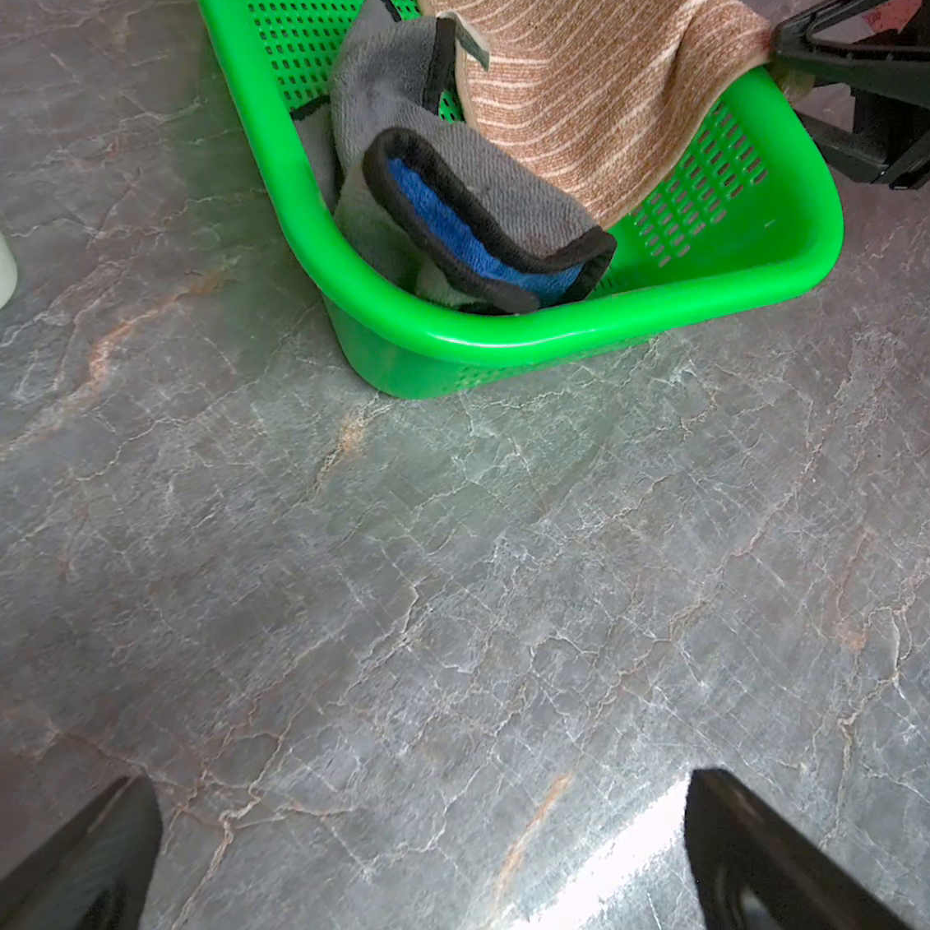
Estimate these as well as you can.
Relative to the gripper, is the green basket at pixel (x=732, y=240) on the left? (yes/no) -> No.
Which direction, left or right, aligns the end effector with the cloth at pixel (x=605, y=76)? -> Right.
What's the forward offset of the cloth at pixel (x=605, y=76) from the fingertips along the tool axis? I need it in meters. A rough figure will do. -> 0.32 meters.
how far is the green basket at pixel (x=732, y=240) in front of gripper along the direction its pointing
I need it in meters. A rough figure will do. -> 0.25 meters.
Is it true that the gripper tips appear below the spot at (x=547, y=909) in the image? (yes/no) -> No.
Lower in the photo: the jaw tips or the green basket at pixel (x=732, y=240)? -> The jaw tips.
